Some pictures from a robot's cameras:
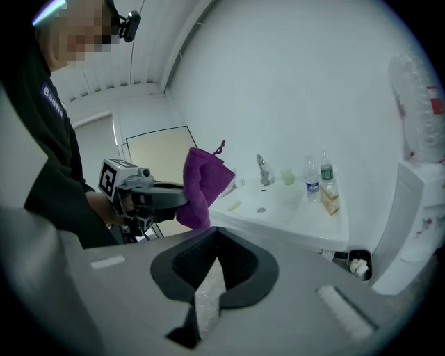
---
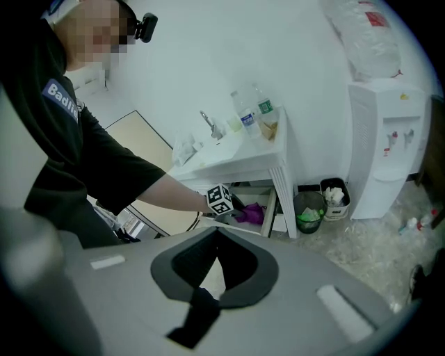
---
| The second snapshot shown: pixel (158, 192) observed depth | 11.3 in. |
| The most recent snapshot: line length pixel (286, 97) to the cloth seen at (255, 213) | 26.0 in. |
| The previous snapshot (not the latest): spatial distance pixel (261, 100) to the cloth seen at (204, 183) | 32.3 in. |
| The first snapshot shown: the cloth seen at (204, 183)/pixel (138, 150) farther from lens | Pixel (138, 150). |
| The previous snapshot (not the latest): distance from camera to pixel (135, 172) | 7.2 in. |
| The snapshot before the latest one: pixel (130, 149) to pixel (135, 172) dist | 53.3 in. |
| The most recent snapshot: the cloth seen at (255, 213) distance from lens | 16.9 in. |
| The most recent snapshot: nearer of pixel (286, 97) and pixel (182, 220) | Pixel (286, 97). |
